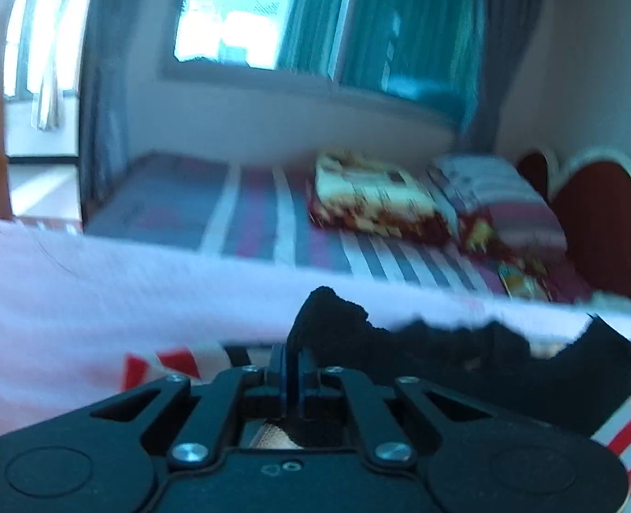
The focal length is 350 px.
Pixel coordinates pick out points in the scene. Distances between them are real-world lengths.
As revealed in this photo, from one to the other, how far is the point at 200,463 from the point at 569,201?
6.198 ft

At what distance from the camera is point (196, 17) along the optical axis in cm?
140.0

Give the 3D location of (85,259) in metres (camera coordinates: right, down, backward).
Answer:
(-0.221, 0.001, -0.279)

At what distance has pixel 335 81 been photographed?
62.90 inches

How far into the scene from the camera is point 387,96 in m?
1.664

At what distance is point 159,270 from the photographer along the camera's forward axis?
297 mm

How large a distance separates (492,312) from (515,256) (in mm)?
1037

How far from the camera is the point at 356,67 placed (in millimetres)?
1625

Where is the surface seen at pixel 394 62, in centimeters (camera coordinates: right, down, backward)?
(44.6, -106.6, -164.3)

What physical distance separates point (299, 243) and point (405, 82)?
4.243 ft

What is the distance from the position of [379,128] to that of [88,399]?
173.9cm

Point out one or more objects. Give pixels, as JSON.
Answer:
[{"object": "garment", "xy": [464, 364]}]

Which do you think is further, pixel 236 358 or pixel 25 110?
pixel 25 110

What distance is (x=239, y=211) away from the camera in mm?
1143

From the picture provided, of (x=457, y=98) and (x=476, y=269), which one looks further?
(x=457, y=98)

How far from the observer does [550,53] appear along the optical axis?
146.4cm

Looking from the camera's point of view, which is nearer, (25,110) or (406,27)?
(406,27)

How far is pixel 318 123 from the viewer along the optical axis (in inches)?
63.44
